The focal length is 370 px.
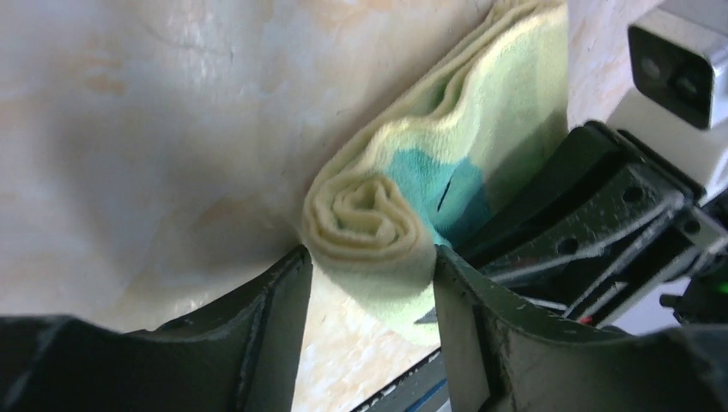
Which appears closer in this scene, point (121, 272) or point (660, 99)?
point (121, 272)

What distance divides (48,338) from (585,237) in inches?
6.93

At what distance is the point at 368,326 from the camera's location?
223 millimetres

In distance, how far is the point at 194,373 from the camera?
0.171ft

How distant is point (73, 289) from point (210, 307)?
0.042 m

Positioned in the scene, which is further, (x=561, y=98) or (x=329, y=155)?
(x=561, y=98)

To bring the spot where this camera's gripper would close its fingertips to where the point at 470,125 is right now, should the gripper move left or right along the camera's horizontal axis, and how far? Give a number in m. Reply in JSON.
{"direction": "right", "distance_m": 0.043}

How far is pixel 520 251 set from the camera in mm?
172

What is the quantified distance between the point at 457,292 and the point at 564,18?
148mm

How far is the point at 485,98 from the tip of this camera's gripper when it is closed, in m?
0.086

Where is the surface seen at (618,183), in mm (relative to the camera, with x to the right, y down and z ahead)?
(106, -10, 157)

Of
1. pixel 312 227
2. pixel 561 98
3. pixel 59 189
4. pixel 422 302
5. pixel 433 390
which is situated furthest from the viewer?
pixel 433 390

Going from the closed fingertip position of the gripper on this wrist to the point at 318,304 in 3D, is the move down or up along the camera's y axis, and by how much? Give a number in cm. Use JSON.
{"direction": "down", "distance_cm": 2.8}

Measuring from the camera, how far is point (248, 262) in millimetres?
134

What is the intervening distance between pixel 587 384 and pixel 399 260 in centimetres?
8.3

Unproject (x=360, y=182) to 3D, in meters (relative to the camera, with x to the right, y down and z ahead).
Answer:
(-0.004, -0.009, 0.138)

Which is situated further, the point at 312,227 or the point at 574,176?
the point at 574,176

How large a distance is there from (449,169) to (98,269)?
0.132m

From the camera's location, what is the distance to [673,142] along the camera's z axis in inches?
6.38

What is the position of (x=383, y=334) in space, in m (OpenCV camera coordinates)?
(0.009, 0.084, 0.243)

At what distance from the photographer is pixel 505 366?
0.070m

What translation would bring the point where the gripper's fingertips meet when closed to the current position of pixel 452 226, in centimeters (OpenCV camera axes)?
(4.3, -0.9, 4.4)

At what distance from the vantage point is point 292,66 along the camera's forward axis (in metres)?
0.112

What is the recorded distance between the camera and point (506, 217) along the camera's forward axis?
0.609ft

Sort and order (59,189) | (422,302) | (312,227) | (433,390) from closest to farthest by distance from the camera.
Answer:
(59,189) → (312,227) → (422,302) → (433,390)

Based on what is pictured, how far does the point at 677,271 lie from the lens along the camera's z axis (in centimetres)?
17.9

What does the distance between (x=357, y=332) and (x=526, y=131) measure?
14.6cm
